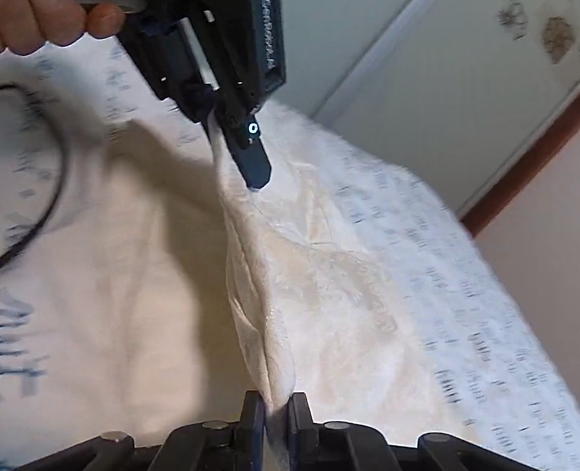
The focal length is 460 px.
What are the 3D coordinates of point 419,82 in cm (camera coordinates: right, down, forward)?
(34.5, -41.6, 116.2)

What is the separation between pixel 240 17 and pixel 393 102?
1.089 meters

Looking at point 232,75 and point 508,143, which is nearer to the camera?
point 232,75

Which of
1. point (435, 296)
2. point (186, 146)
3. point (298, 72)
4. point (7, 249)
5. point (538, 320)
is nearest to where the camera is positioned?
point (7, 249)

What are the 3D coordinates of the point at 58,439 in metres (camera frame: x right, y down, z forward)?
(-0.086, 0.073, 0.142)

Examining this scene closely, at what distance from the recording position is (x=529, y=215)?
153.9 centimetres

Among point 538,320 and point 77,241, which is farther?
point 538,320

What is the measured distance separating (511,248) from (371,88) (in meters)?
0.856

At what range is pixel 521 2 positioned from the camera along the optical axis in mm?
1063

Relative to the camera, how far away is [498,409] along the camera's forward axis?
1.337 feet

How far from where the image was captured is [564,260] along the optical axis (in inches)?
54.98

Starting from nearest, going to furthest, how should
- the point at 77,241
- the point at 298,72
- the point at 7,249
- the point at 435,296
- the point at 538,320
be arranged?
the point at 7,249
the point at 77,241
the point at 435,296
the point at 298,72
the point at 538,320

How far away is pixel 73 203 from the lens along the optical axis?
0.795 feet

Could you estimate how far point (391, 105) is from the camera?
118.5 cm

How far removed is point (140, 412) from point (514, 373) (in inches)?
19.30

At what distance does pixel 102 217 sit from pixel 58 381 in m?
0.110

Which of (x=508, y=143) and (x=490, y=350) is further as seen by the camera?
(x=508, y=143)

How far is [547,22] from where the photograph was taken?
1140mm

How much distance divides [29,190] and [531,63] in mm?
1455

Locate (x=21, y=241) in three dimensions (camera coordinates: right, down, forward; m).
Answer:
(-0.132, -0.001, 0.200)

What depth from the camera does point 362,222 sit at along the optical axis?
512mm

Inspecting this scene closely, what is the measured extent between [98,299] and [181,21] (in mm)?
140

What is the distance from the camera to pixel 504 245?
1.594 meters
